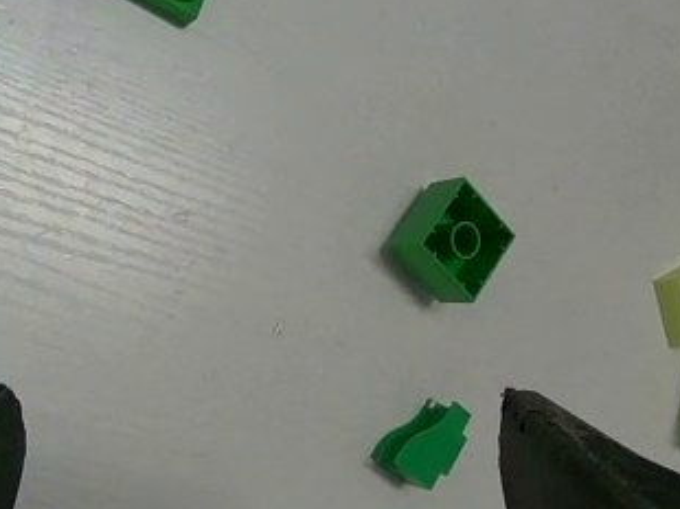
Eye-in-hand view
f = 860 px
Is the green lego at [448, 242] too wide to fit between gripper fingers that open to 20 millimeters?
Yes
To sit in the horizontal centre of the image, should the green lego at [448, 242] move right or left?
left
